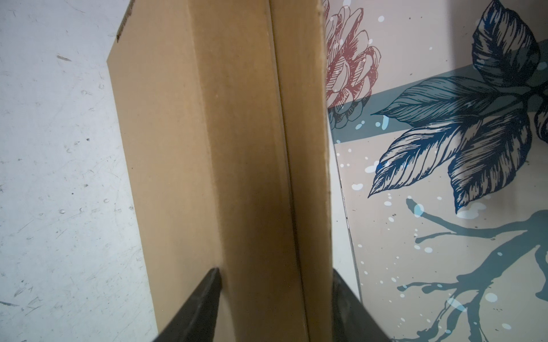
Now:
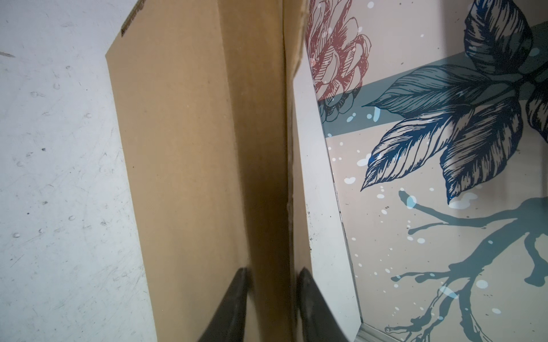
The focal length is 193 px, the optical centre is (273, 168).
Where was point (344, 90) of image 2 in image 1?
[354, 98]
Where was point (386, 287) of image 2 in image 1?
[392, 297]
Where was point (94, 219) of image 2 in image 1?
[124, 204]
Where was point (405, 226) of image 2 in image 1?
[412, 234]
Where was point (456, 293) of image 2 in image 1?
[465, 306]
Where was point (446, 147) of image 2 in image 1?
[454, 156]
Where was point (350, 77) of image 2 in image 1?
[359, 86]
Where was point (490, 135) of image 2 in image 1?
[498, 146]
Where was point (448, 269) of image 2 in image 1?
[456, 281]
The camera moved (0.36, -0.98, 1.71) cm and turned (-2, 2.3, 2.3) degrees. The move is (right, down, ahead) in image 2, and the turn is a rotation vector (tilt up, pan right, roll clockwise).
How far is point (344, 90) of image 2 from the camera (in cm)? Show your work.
Match in image 1: (354, 98)
Lens distortion: small
With the camera's turn undone = (354, 98) rotated by (2, -2.3, -2.3) degrees = (343, 88)
Parallax in y = 88 − 90 = -2 px, too small to triangulate
Estimated depth ≈ 43.6 cm
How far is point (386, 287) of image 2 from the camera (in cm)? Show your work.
Match in image 1: (392, 297)
Lens distortion: small, but non-square pixels can throw off triangulation
Estimated depth ≈ 51.5 cm
